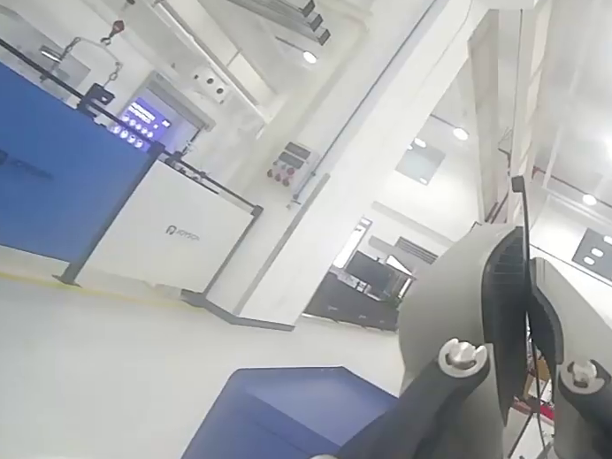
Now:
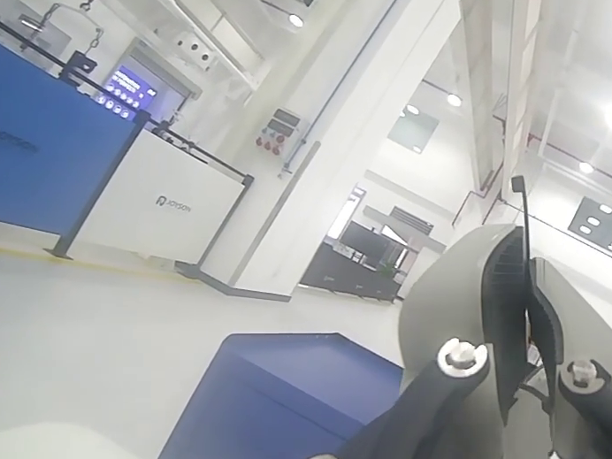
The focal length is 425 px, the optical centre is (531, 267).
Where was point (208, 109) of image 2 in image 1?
[221, 140]
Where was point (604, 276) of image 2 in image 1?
[608, 307]
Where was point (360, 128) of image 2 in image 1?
[368, 161]
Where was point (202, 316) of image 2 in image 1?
[206, 346]
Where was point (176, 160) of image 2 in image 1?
[187, 190]
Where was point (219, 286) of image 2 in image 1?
[224, 314]
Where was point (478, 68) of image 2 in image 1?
[484, 104]
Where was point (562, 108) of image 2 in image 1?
[565, 142]
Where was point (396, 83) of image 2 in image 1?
[405, 118]
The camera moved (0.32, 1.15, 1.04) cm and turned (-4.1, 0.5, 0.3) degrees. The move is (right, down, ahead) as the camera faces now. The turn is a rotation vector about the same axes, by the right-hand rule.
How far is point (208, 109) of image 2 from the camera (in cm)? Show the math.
In image 1: (221, 140)
Lens distortion: too large to triangulate
Depth ≈ 559.7 cm
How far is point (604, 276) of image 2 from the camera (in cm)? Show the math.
In image 1: (608, 307)
Lens distortion: small
With the camera's turn undone = (608, 307) rotated by (4.1, -0.5, -0.3) degrees = (604, 276)
Shift in x = 604 - 604 = 0 px, too small to triangulate
Depth ≈ 935.7 cm
